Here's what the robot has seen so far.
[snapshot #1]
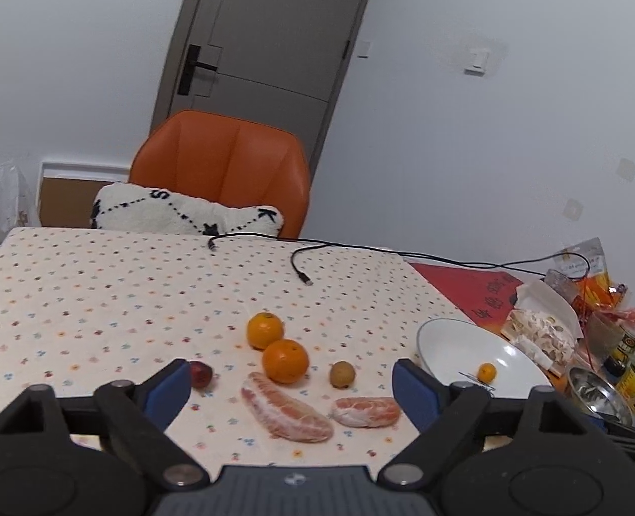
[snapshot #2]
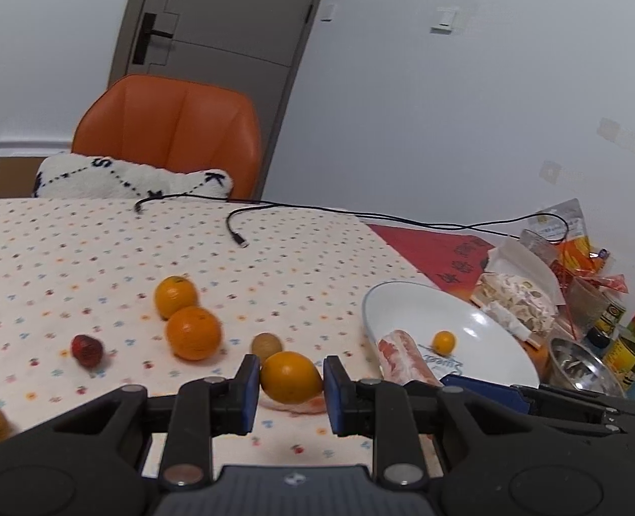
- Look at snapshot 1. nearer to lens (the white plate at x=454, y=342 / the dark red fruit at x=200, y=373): dark red fruit
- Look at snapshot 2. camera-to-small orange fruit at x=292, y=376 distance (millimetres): 144
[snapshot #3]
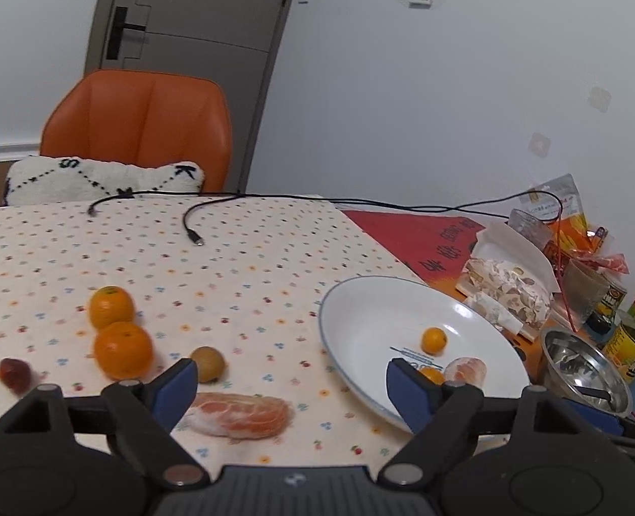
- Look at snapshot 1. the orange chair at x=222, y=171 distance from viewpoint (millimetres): 994
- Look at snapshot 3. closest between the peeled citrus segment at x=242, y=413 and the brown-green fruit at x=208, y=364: peeled citrus segment
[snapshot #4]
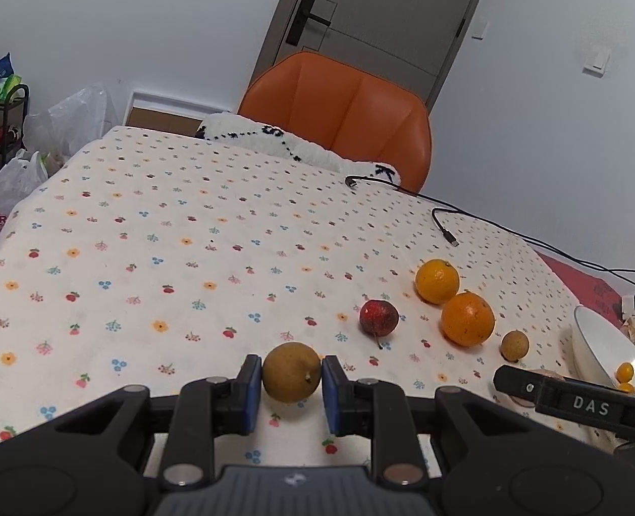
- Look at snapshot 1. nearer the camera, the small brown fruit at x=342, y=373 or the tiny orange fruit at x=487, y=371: small brown fruit
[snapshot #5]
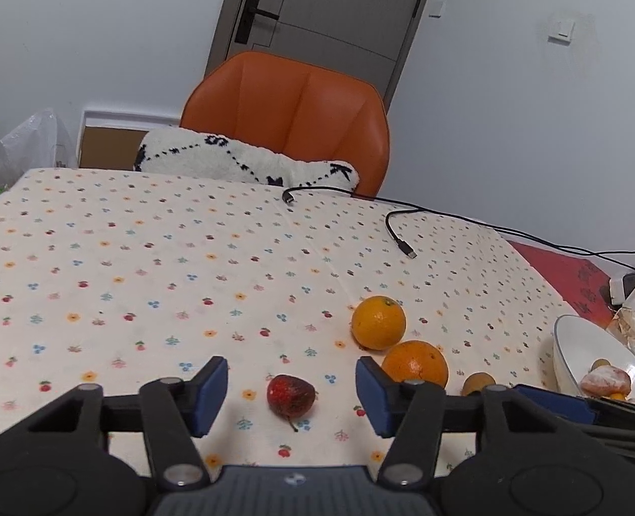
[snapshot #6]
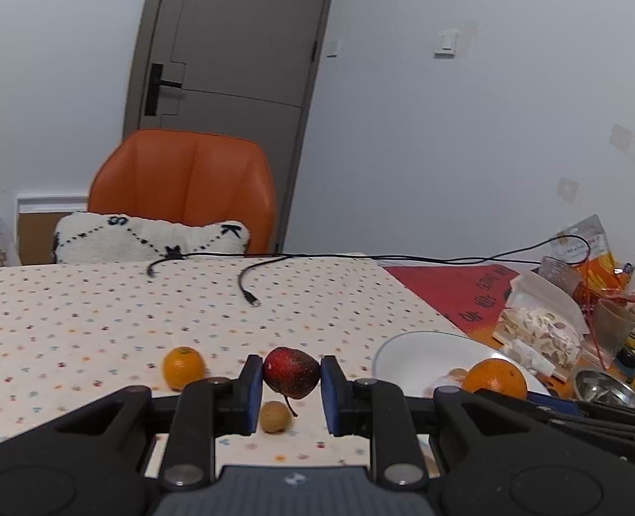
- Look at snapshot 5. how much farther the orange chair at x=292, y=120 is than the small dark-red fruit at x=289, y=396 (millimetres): 685
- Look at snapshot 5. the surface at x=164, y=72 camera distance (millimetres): 1337
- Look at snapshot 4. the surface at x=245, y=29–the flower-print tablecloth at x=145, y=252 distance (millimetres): 1519
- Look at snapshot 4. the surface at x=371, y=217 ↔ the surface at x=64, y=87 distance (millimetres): 1607
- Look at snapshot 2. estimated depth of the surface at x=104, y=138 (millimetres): 785
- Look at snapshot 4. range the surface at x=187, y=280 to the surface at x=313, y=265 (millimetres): 105
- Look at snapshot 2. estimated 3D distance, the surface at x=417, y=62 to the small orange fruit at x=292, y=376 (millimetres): 1309
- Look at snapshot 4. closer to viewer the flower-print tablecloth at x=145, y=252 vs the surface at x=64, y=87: flower-print tablecloth at x=145, y=252
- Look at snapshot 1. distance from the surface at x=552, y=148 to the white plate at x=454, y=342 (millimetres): 806
